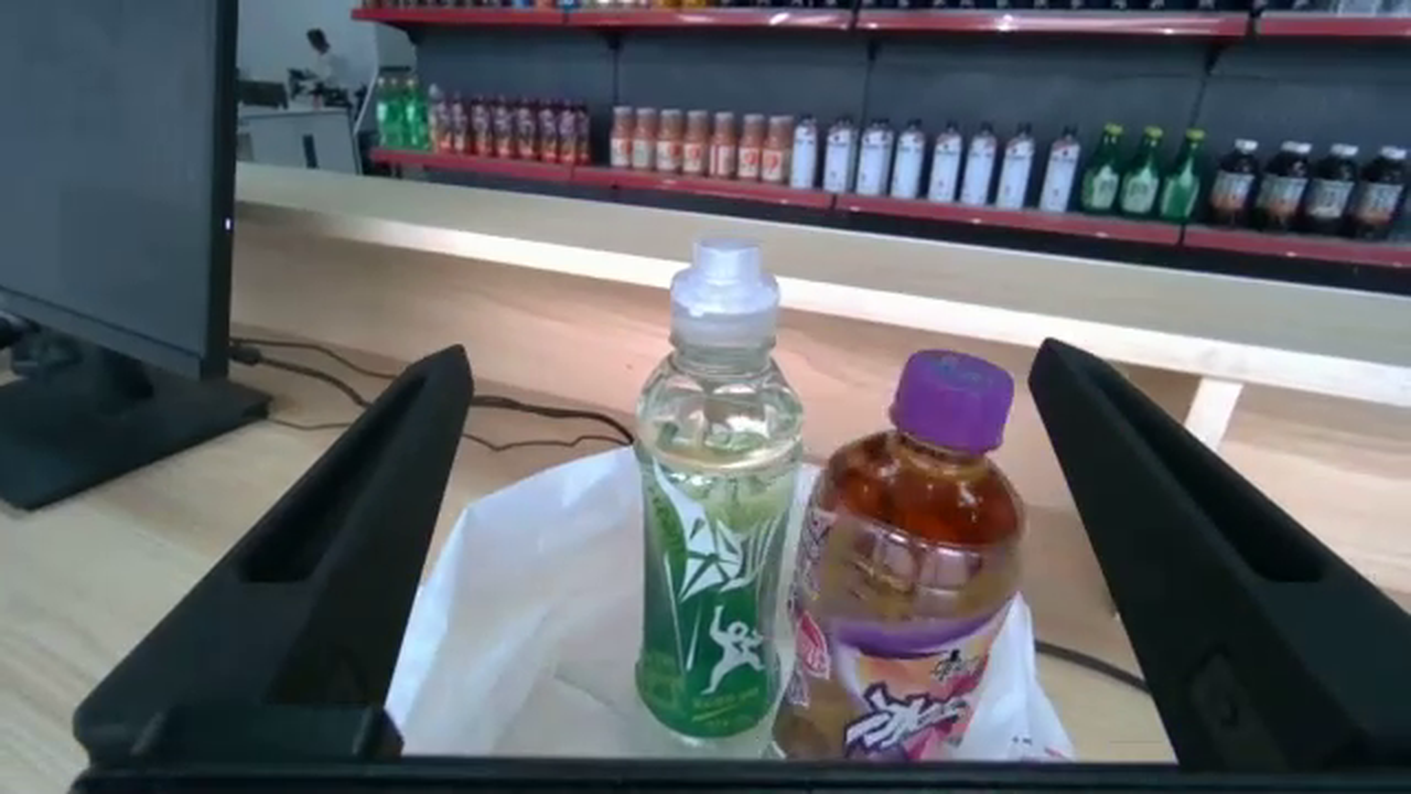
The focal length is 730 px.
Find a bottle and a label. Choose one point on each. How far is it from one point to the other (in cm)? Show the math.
Bottle: at (717, 406), depth ≈ 22.5 cm
Label: at (1054, 190), depth ≈ 165.7 cm
Difference across the image ≈ 94.2 cm
Depth difference = 165.7 - 22.5 = 143.2 cm
Straight-line distance = sqrt(difference across the image^2 + depth difference^2) = sqrt(94.2^2 + 143.2^2) = 171.4 cm
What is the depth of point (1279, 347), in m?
0.34
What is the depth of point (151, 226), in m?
0.41
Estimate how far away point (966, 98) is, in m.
1.79
